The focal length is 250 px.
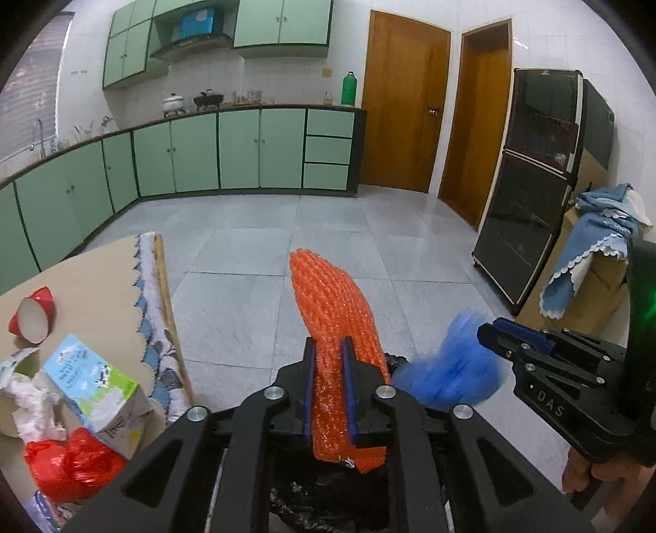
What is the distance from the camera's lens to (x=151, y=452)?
4.3 cm

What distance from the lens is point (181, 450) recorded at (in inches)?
1.83

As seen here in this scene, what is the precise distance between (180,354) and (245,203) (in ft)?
6.040

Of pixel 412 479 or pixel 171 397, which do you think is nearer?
pixel 412 479

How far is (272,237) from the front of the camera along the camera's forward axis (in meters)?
1.393

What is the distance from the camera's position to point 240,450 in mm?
50

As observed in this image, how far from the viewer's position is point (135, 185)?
174.8 cm

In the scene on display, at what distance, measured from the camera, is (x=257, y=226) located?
150.3 centimetres

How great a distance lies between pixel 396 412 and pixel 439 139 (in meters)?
2.874

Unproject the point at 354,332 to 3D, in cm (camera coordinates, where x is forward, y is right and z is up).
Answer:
(12.7, 1.3, -2.8)

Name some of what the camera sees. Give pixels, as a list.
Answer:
- tipped red paper cup [33,316]
- bench [94,279]
- orange foam net [334,312]
- black trash bag [328,492]
- red plastic bag [70,468]

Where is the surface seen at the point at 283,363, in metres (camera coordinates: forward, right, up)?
(0.745, -0.142, -0.267)

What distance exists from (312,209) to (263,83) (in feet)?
4.771

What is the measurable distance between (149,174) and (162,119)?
21.41 inches

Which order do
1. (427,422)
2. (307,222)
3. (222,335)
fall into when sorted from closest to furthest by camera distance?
(427,422)
(222,335)
(307,222)

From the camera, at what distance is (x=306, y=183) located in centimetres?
197.2

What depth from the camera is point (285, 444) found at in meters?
0.064

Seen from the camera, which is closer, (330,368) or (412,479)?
(412,479)
